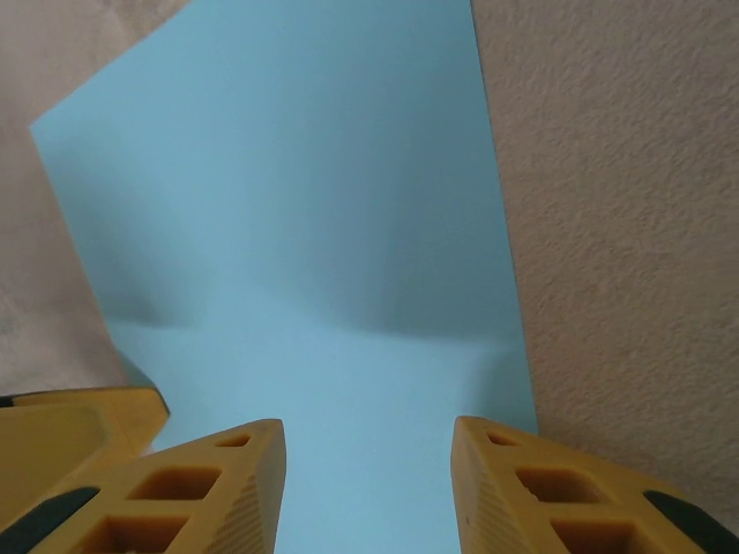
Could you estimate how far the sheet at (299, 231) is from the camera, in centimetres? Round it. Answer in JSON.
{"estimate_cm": 11}
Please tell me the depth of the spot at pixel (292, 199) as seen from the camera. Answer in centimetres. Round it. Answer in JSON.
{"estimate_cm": 11}
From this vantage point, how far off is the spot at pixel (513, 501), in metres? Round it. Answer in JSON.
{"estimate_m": 0.06}
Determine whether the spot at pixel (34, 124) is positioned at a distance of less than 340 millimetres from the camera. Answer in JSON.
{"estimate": true}
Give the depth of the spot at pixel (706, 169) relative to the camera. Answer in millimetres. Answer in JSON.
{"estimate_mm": 62}
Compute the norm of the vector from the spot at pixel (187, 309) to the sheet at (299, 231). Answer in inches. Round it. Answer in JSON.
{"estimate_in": 3}
